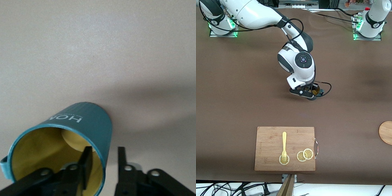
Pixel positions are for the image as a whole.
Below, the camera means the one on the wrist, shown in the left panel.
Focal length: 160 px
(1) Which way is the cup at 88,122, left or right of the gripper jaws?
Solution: left
